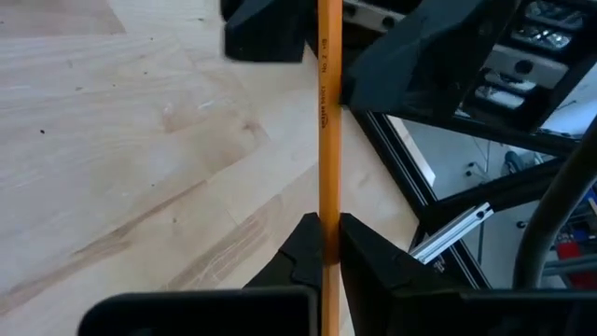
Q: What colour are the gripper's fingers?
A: The gripper's fingers are black.
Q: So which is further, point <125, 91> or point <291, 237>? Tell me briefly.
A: That's point <125, 91>.
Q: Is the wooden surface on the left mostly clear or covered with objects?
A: Mostly clear
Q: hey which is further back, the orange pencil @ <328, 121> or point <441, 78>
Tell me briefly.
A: Point <441, 78>, I'd say.
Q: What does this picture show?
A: A robot gripper with black fingers holds an orange pencil above a light wooden surface, with metal framework and a cluttered floor area off to the right.
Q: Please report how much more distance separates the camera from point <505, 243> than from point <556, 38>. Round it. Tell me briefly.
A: Around 346 cm, I think.
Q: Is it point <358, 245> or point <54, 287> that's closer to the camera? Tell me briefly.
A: Point <358, 245> is closer.
